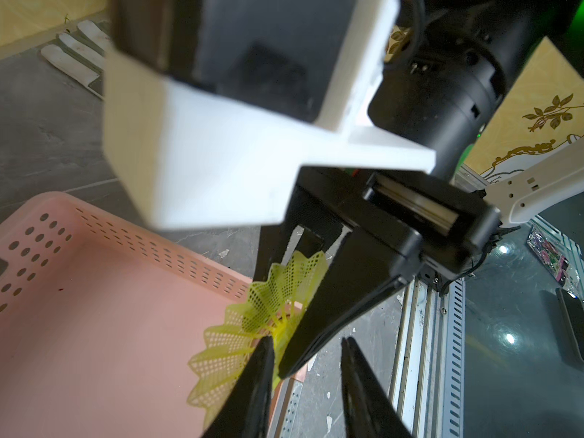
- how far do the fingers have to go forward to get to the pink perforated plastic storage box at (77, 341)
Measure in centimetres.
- about 10.6 cm
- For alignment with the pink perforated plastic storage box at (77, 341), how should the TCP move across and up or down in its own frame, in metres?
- left: 0.234 m and down: 0.138 m
